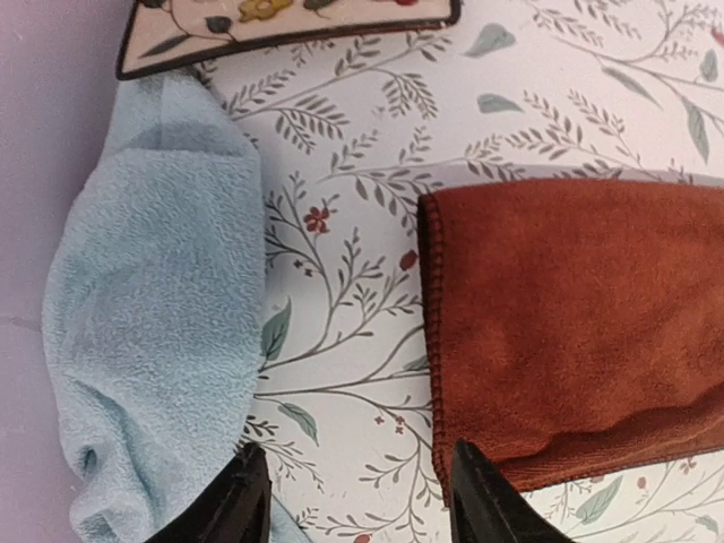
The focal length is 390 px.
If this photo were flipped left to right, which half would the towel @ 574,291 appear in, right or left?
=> left
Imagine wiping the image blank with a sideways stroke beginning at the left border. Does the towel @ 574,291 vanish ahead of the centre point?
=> no
